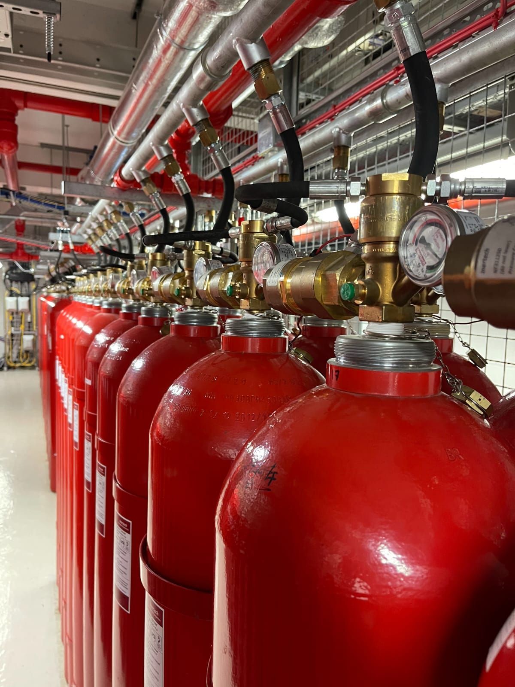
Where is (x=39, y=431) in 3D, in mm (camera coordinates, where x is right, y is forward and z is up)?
(-2146, 5336, -867)

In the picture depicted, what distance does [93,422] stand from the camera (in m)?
1.49

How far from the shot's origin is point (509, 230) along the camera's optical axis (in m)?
0.29

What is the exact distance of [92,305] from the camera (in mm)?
2748

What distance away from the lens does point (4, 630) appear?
7.23 ft

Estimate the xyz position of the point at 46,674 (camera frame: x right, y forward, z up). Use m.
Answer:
(-0.77, 1.97, -1.20)

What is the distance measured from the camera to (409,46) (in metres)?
0.53

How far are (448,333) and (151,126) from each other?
1.94m

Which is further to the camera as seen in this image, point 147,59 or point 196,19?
point 147,59

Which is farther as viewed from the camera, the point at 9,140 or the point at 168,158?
the point at 9,140

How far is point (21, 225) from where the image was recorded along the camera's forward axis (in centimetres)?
565

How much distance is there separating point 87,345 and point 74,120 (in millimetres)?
2051

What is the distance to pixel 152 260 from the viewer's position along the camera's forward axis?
4.33 feet

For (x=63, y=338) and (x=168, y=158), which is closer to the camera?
(x=168, y=158)

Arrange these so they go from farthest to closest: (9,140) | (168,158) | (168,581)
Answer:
1. (9,140)
2. (168,158)
3. (168,581)

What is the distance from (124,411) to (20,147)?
3.80m

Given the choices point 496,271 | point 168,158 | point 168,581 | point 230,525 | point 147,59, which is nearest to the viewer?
point 496,271

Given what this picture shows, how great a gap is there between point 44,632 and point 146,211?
191cm

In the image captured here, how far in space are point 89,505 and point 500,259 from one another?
1.40m

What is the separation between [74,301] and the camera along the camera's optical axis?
12.7 ft

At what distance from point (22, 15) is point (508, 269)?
1.74 m

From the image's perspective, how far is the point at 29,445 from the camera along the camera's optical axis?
4805mm

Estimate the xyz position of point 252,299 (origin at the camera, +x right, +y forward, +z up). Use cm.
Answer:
(-1, 79, 6)
